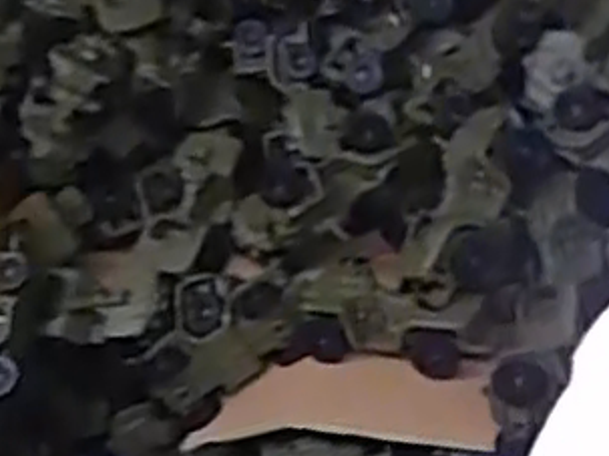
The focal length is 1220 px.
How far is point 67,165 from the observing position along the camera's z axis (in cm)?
131.8

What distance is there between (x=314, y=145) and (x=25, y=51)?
39.3cm

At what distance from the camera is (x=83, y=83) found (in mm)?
1320

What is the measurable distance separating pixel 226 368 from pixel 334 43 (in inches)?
14.08

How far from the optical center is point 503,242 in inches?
43.91

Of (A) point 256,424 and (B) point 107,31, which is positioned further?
(B) point 107,31

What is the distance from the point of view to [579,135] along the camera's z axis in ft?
3.614

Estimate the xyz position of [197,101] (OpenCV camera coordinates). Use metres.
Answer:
(-0.122, -0.145, 1.394)

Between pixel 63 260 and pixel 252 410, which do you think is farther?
pixel 63 260

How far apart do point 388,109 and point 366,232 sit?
0.130 metres

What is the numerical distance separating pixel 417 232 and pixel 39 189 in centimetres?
42.9

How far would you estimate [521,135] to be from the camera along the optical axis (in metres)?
1.090

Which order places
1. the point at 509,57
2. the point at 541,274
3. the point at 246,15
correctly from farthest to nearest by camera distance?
the point at 246,15, the point at 509,57, the point at 541,274

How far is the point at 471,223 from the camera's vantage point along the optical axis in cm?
109.9

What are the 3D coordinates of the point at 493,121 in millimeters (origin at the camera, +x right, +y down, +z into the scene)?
(169, -95, 1090)

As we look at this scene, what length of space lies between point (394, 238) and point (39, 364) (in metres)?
0.395

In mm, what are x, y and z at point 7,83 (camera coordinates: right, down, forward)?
(-340, -165, 1392)

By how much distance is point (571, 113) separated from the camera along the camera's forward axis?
1108 mm

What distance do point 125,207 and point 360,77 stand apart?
30.0cm

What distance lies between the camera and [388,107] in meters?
1.262

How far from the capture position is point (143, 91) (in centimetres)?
135.3

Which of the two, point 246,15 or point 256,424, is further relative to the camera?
point 246,15

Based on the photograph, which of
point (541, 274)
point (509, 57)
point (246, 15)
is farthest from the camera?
point (246, 15)
